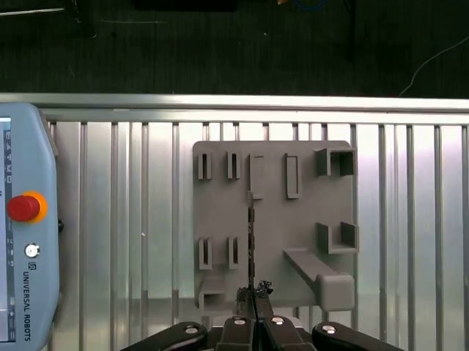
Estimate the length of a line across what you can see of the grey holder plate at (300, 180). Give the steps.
Actual span ~ 21.5 cm
Edge pixels: (274, 141), (277, 306)
Apparent span = sqrt((277 - 274)**2 + (306 - 141)**2) = 165 px
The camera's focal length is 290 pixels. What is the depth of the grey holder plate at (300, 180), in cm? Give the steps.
Distance from the camera = focal length * actual span / apparent span = 290 * 21.5 / 165 = 37.8 cm
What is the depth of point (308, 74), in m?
1.210
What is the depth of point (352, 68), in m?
1.223
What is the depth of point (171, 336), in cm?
10.1
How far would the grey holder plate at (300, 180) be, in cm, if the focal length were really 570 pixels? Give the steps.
Distance from the camera = focal length * actual span / apparent span = 570 * 21.5 / 165 = 74.3 cm
